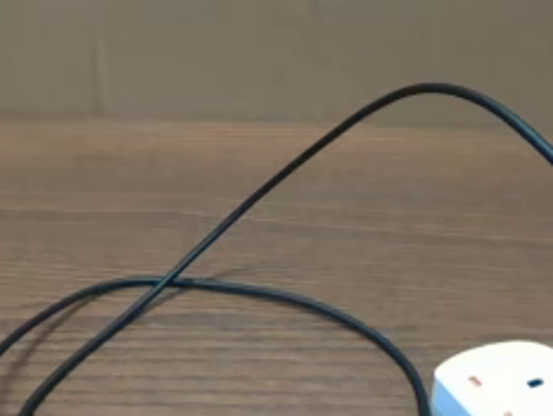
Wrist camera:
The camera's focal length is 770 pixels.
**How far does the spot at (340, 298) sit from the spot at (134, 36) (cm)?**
29.8 centimeters

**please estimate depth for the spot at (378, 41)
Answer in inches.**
23.5 inches

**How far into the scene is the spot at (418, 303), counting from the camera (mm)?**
428 millimeters

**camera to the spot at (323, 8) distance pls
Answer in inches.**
23.1 inches

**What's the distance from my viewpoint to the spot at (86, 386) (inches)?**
14.4 inches

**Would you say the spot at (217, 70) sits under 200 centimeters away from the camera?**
yes

